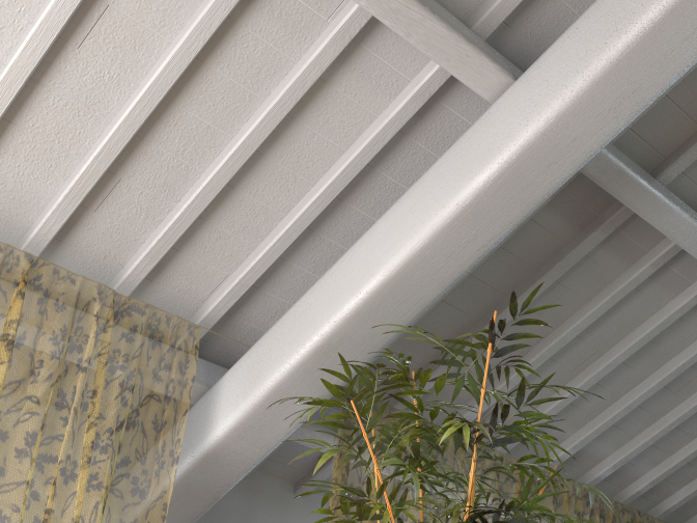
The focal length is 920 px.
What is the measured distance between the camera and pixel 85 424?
32.6 feet

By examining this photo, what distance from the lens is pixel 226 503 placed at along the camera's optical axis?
16.5 ft

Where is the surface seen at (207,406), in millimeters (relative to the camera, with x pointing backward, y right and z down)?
(-4202, -639, 659)

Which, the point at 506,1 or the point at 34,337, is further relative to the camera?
the point at 34,337

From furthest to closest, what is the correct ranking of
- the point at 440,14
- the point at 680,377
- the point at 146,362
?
the point at 146,362 → the point at 680,377 → the point at 440,14

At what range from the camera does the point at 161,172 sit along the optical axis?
377 cm

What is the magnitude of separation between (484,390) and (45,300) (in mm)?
7867

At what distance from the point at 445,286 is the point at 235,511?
6.98 feet

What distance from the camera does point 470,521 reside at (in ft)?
10.4

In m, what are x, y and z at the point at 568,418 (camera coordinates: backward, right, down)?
(-5.47, 1.33, 0.95)

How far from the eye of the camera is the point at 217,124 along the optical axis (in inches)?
144

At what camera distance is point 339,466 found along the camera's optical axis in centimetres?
323

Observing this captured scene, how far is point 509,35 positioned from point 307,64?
0.82 metres

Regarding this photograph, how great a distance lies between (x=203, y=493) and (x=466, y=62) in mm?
2316

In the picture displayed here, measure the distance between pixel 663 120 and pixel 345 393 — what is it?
6.32ft

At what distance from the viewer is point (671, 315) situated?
4.90 metres

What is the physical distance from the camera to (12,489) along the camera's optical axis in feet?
31.4

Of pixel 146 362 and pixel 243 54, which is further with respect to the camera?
pixel 146 362

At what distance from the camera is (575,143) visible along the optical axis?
332 cm

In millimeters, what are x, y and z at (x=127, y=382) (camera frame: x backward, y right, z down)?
(-9966, -2379, 1302)

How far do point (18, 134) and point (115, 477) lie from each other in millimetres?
6498

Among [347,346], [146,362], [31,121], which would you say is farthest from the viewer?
[146,362]
